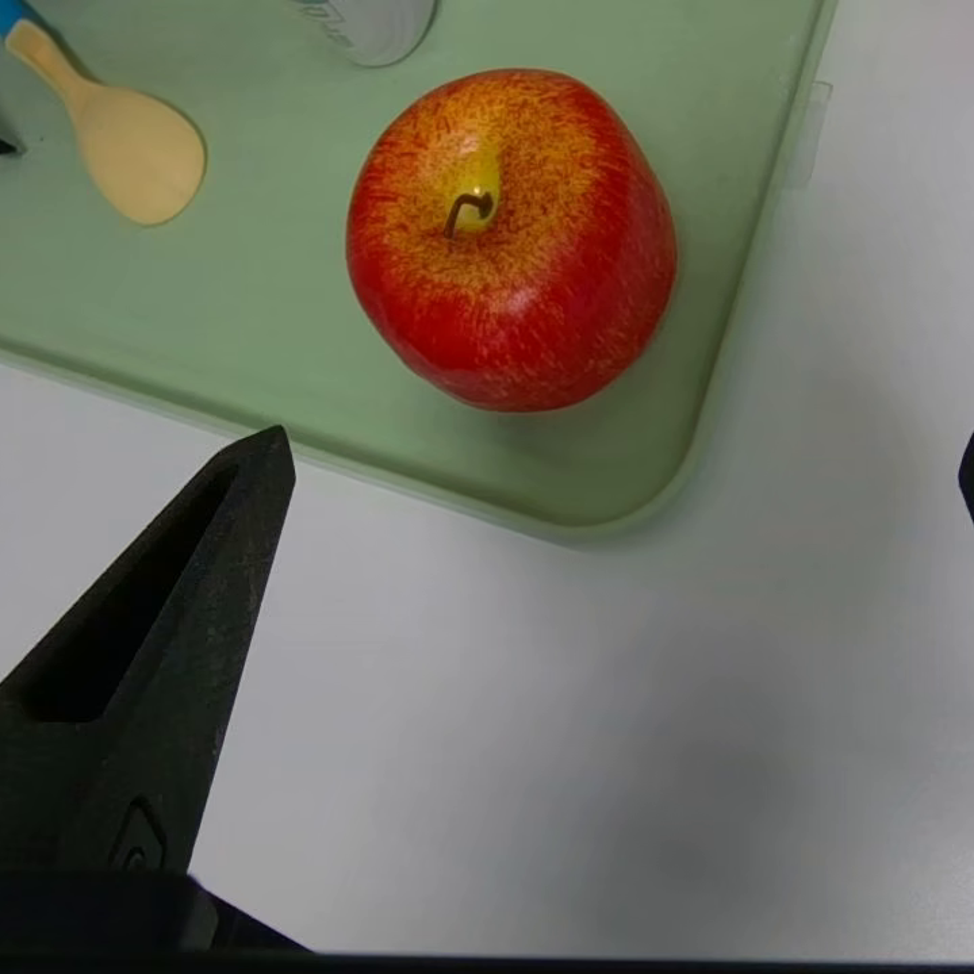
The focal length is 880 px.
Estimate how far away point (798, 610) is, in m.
0.227
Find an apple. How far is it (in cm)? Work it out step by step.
Location: (510, 236)
Edges: (416, 100), (606, 386)
Span in pixels = sqrt((606 - 416)^2 + (386 - 100)^2) = 343 px
Real span: about 8.0 cm
Depth = focal length * real span / span in pixels = 880 * 8.0 / 343 = 20.5 cm
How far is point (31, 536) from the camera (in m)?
0.322
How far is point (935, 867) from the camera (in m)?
0.209
